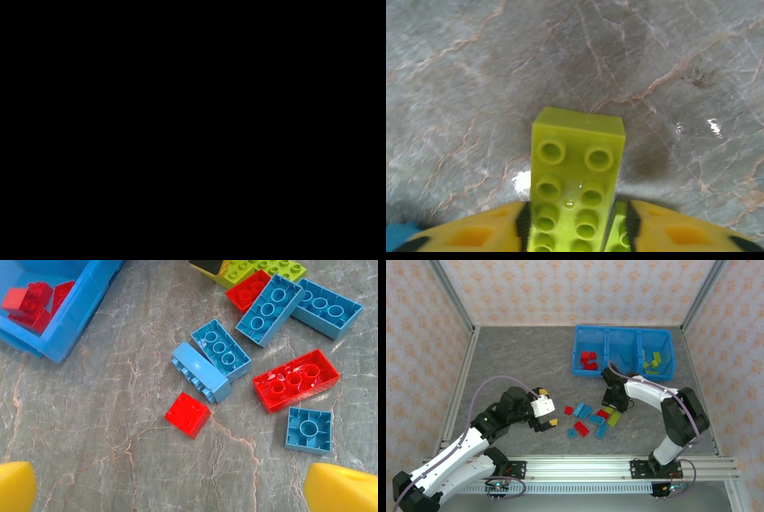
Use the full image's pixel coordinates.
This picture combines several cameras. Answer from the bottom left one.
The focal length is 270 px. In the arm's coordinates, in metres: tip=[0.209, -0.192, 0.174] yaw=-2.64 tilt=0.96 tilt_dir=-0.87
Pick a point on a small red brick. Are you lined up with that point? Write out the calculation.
Small red brick: at (188, 413)
Spot straight below the gripper: (226, 498)
Error right in the picture: about -0.026 m
Error up in the picture: about 0.073 m
Picture right, in the arm's axes = (cos(yaw), sin(yaw)) = (cos(-2.64), sin(-2.64)) = (-0.877, -0.481)
Picture up, in the arm's axes = (-sin(yaw), cos(yaw)) = (0.481, -0.877)
Move = error right * picture right + error up * picture up = -0.026 * (-0.877, -0.481) + 0.073 * (0.481, -0.877) = (0.058, -0.052) m
Goal = tip + move = (0.209, -0.192) + (0.058, -0.052) = (0.267, -0.244) m
Length of the move = sqrt(0.058^2 + (-0.052)^2) = 0.078 m
Lined up (within 0.02 m)? 0.078 >= 0.02, so no
